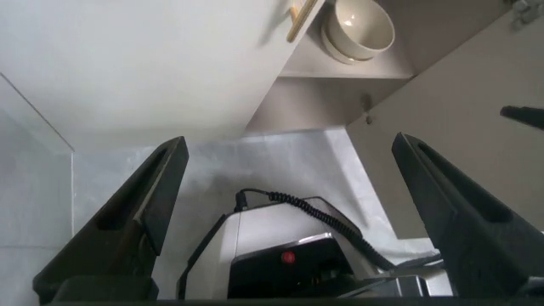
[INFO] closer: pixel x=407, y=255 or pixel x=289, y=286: pixel x=289, y=286
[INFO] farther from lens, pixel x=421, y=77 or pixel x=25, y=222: pixel x=421, y=77
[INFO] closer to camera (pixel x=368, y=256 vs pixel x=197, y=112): pixel x=197, y=112
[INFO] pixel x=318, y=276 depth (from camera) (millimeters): 623
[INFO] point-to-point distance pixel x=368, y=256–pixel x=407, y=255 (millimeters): 433
